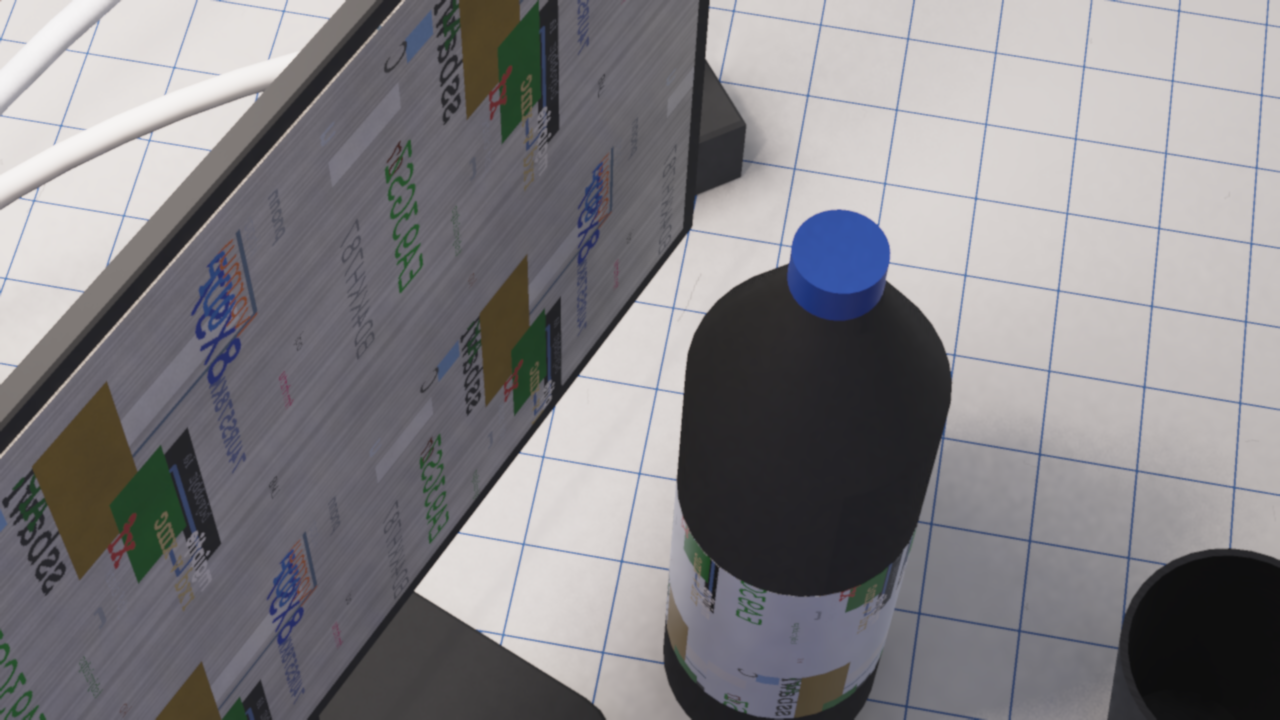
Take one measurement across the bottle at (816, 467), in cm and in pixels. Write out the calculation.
Real size ≈ 8.6 cm
Opposite edges: (678, 457), (930, 477)
Apparent size = √((930 - 678)² + (477 - 457)²) = 253 px
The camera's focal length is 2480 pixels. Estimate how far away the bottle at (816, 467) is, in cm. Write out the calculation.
Depth = focal length × real size / apparent size = 2480 × 8.6 / 253 = 84.3 cm
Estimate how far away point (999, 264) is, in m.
1.111
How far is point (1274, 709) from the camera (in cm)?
97.3
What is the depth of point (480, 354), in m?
0.841
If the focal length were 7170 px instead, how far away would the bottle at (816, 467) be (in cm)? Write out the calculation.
Depth = focal length × real size / apparent size = 7170 × 8.6 / 253 = 243.7 cm
